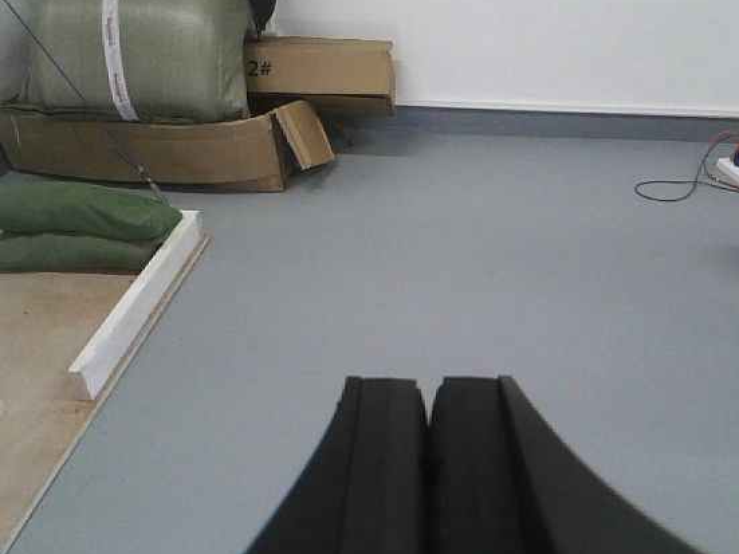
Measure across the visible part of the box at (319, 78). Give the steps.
Real span ≈ 25.1 cm
Endpoints: (318, 112), (321, 39)
Apparent span = sqrt((321 - 318)^2 + (112 - 39)^2) = 73 px
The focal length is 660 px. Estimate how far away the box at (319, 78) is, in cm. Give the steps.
Depth = focal length * real span / apparent span = 660 * 25.1 / 73 = 226.9 cm
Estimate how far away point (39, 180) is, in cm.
222.3
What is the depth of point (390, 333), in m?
1.558
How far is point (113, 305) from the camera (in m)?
1.606
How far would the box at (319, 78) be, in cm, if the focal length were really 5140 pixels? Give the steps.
Depth = focal length * real span / apparent span = 5140 * 25.1 / 73 = 1767.3 cm
